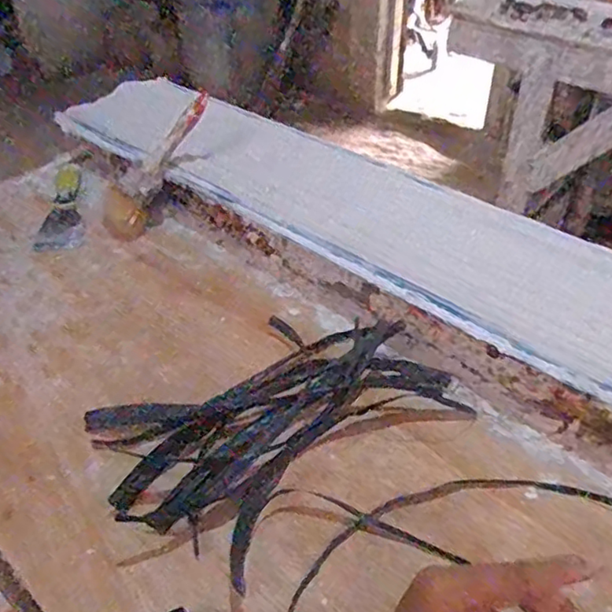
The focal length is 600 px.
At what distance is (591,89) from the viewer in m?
1.331

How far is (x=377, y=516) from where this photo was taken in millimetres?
455

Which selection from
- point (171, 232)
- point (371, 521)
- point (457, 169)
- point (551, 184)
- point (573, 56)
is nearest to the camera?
point (371, 521)

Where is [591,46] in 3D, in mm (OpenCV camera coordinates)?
(589, -535, 1304)

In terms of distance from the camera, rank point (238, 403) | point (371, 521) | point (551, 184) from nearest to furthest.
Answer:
1. point (371, 521)
2. point (238, 403)
3. point (551, 184)

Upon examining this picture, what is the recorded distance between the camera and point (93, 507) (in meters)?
0.454

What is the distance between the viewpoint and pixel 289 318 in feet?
2.101

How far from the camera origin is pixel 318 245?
63.6 cm

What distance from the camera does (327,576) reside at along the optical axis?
0.419 meters

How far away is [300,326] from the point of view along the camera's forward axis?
0.631 metres

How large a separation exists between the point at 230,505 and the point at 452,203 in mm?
488

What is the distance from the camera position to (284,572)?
0.417 metres

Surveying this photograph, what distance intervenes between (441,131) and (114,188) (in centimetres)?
226.8

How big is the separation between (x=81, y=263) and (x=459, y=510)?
504 millimetres

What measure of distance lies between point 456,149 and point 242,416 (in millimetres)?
2433

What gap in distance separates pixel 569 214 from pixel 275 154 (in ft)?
5.479

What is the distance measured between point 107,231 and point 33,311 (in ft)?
0.540

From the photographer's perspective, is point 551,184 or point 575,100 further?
point 551,184

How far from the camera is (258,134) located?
79.1cm

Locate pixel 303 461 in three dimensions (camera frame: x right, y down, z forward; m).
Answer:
(-0.002, 0.129, 0.493)

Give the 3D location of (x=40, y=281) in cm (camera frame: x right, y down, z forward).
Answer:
(-30.5, -2.8, 68.1)

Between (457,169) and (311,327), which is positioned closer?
(311,327)

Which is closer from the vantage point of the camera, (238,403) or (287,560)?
(287,560)
